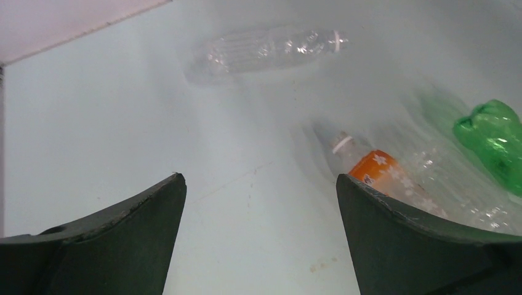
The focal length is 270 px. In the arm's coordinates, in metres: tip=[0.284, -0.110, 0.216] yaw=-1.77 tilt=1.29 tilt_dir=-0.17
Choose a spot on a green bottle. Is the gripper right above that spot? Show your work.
Green bottle: at (488, 130)
Where the gripper would land: (279, 225)
Error right in the picture ≈ 0.244 m
Error up in the picture ≈ 0.091 m
Picture right, in the arm's axes = (cos(yaw), sin(yaw)) = (cos(-1.77), sin(-1.77)) = (-0.198, -0.980)
Picture up, in the arm's axes = (-sin(yaw), cos(yaw)) = (0.980, -0.198)
Move = error right × picture right + error up × picture up = 0.244 × (-0.198, -0.980) + 0.091 × (0.980, -0.198) = (0.041, -0.257) m
Target = tip + move = (0.284, -0.110) + (0.041, -0.257) = (0.325, -0.367) m
Length of the move = √(0.041² + (-0.257)²) = 0.260 m
Lined up (within 0.02 m)? 0.260 ≥ 0.02, so no
